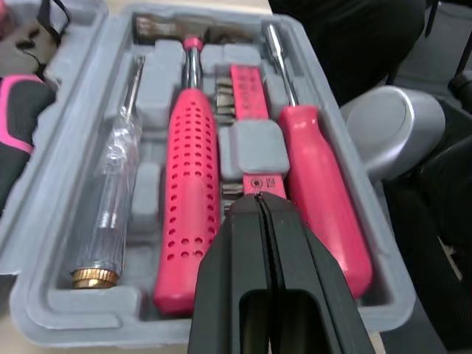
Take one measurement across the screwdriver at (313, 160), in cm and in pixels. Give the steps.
True size ≈ 2.1 cm
Edge pixels: (289, 169), (333, 153)
Size in pixels = √((333 − 289)² + (169 − 153)²) = 47 px
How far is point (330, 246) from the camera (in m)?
0.099
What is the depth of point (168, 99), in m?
0.144
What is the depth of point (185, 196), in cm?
10.8
